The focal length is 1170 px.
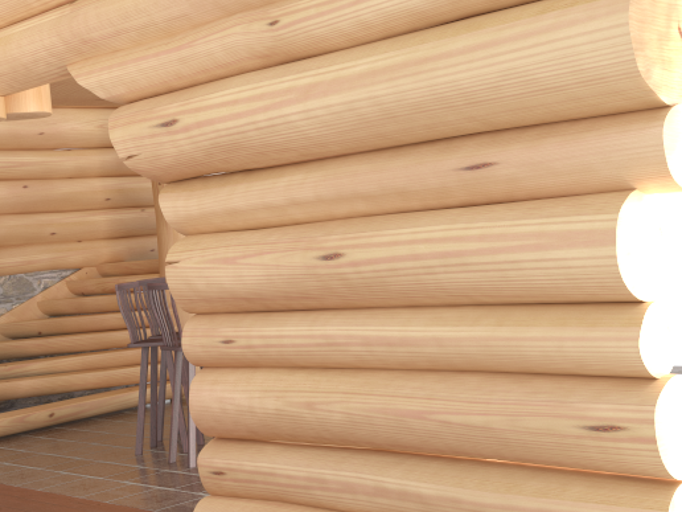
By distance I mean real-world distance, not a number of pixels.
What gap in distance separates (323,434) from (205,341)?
99 centimetres

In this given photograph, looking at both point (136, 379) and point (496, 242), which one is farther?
point (136, 379)

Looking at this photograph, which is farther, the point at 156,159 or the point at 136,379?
the point at 136,379

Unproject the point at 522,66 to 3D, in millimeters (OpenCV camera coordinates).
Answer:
(746, -777, 4834)

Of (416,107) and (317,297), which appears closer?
(416,107)

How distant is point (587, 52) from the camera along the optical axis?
4626 millimetres

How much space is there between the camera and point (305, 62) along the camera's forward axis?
587cm

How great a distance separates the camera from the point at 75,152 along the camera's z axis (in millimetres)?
12779

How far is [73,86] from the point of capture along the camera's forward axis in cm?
1012

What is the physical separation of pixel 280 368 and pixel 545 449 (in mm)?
1733

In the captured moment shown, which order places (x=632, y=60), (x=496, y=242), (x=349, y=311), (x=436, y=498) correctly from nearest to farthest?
(x=632, y=60) < (x=496, y=242) < (x=436, y=498) < (x=349, y=311)

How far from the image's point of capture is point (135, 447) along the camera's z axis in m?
9.00

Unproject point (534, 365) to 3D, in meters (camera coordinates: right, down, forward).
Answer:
(0.82, 0.46, 5.02)

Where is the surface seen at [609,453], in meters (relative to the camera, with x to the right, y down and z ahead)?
(1.07, 0.79, 4.74)

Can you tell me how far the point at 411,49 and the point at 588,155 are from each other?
994 millimetres

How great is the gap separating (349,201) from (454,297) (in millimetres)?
821

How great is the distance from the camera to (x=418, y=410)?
540 centimetres

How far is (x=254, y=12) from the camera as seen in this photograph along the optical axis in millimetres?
6132

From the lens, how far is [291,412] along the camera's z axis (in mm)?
5997

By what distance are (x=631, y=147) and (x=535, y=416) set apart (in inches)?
46.5

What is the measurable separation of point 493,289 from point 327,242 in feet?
3.33

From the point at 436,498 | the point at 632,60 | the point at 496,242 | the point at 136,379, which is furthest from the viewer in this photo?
the point at 136,379

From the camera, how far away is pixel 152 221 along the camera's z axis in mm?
13414
